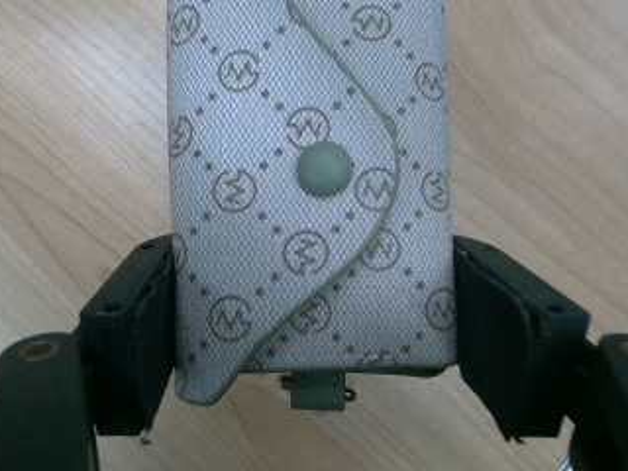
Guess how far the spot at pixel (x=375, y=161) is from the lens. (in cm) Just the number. 7.3
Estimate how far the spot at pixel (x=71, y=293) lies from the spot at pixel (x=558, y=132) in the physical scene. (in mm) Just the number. 196
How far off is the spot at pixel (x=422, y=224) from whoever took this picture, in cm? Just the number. 7.7
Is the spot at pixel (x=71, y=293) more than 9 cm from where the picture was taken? yes
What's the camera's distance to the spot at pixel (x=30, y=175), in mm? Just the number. 141
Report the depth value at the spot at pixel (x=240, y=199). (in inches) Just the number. 2.8
